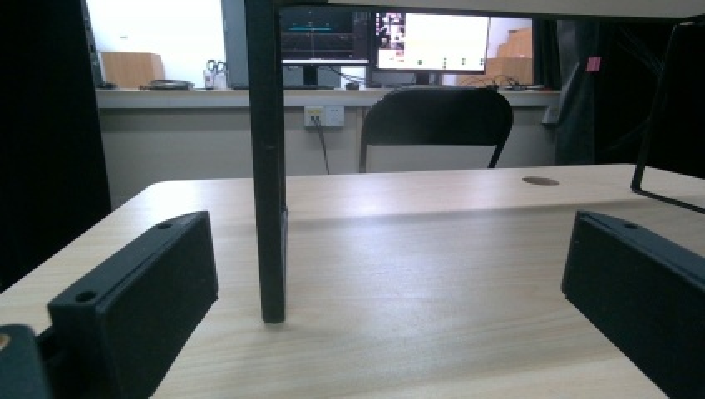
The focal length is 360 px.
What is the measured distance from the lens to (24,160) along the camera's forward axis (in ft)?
3.45

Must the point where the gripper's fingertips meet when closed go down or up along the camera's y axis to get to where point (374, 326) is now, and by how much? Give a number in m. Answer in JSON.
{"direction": "down", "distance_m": 0.068}

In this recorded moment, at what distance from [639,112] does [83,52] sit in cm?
195.3

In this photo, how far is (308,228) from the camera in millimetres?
357

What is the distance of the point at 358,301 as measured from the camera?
241 millimetres

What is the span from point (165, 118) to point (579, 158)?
167.4 centimetres

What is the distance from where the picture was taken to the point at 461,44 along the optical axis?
1844 millimetres

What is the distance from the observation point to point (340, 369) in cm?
18.4

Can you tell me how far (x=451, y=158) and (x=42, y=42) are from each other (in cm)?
149.9

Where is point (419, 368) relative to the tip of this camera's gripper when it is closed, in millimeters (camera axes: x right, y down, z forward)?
(25, 78, 71)

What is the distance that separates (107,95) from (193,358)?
1491 mm

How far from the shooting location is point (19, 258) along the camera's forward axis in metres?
1.08

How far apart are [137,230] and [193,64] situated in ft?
11.64

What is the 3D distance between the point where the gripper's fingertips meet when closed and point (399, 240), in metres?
0.22

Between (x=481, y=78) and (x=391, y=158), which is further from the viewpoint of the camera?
(x=481, y=78)

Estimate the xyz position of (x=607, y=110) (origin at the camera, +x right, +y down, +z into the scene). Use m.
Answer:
(0.999, -0.352, 1.405)

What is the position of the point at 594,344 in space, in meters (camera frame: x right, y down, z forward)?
(0.135, 0.080, 0.200)

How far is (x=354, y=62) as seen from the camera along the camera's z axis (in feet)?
6.10

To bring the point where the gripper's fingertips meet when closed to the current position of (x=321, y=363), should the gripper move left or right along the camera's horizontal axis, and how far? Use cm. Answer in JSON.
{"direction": "left", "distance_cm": 2.6}

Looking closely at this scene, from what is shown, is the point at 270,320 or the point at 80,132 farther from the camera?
the point at 80,132

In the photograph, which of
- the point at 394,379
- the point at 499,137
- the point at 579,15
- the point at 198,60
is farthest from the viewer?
the point at 198,60

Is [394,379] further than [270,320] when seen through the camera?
No

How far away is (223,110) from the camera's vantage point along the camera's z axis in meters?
1.46

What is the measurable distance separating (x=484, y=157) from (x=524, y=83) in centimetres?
76.2

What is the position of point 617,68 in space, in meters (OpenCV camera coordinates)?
(1.015, -0.503, 1.374)

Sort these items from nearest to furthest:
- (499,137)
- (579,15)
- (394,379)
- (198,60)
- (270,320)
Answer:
1. (394,379)
2. (270,320)
3. (579,15)
4. (499,137)
5. (198,60)

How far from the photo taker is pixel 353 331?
0.21 m
